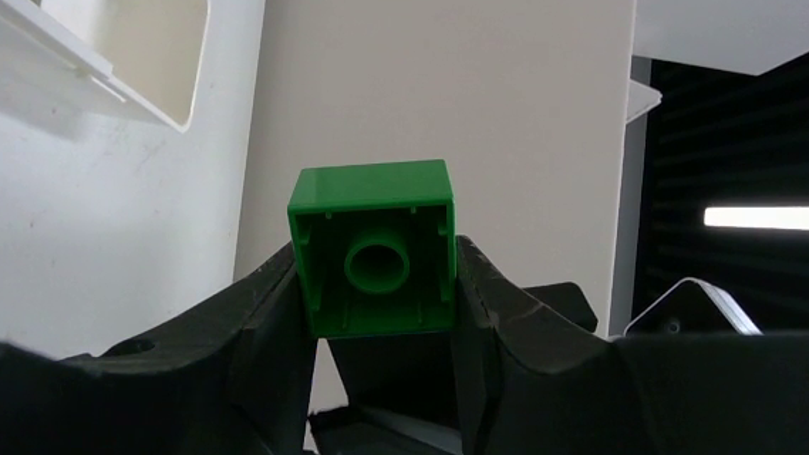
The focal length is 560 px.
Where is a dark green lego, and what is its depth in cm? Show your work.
Pixel: (370, 225)
Edge pixels: (368, 166), (379, 333)
Apparent size = sqrt((379 - 368)^2 + (333 - 166)^2) = 167 px
Physical size: about 3.7 cm
Depth = focal length * physical size / apparent size = 560 * 3.7 / 167 = 12.4 cm
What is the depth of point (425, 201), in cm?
10.8
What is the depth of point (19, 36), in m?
0.209
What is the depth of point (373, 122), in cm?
80.0
